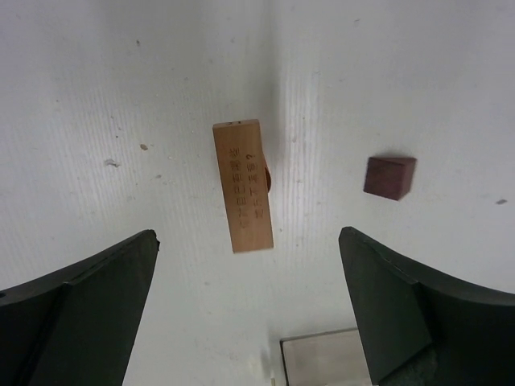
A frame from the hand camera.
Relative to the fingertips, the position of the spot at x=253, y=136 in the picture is higher.
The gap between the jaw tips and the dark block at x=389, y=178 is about 14.5 cm.
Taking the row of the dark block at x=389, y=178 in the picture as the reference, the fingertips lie below it.
